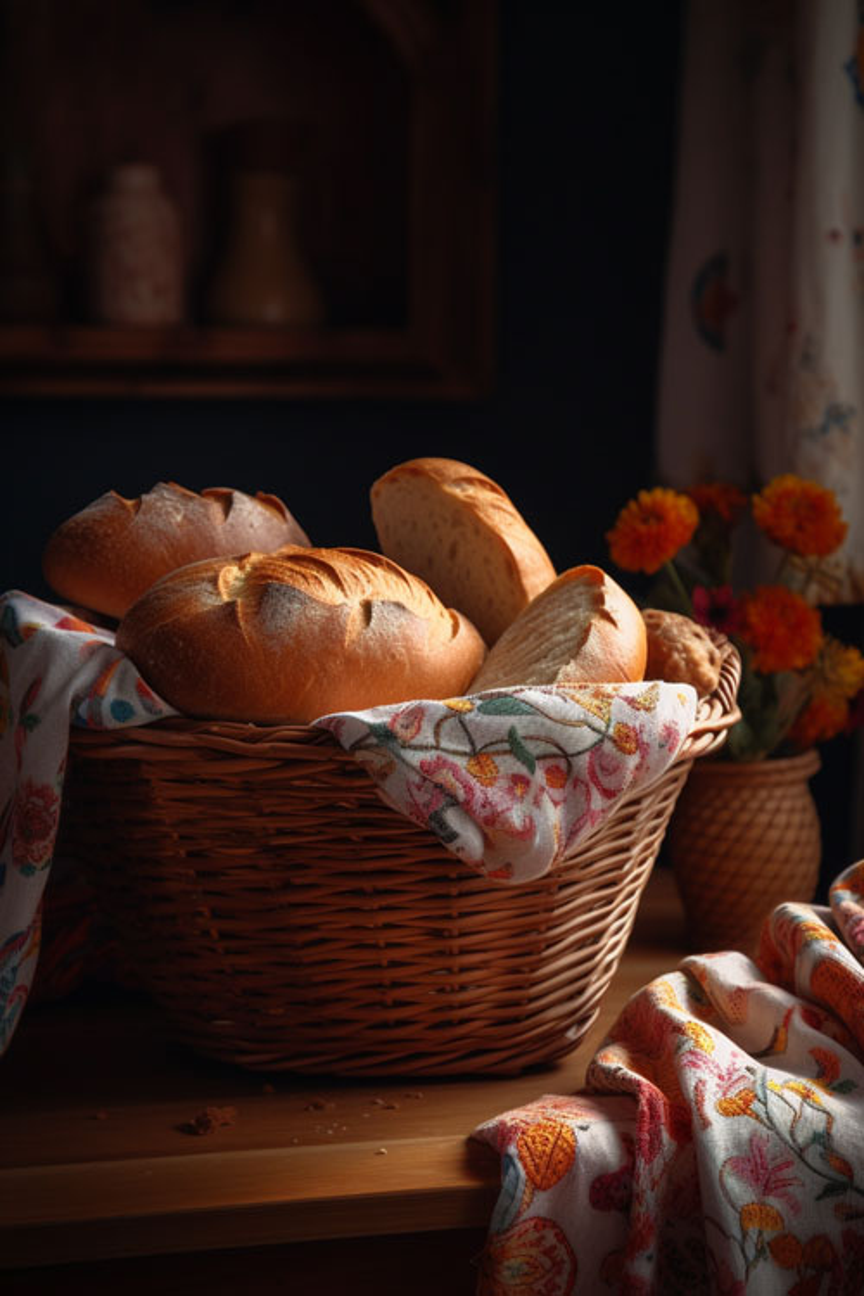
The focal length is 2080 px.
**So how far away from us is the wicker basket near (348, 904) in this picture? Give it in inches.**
That's 51.1 inches.

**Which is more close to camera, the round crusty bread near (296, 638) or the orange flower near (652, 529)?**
the round crusty bread

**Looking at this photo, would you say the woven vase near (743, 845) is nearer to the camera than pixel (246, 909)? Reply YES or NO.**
NO

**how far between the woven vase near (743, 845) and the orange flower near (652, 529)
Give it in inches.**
10.2 inches

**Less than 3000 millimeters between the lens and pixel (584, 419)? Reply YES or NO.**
YES

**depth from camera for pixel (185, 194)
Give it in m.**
Estimated at 1.990 meters.

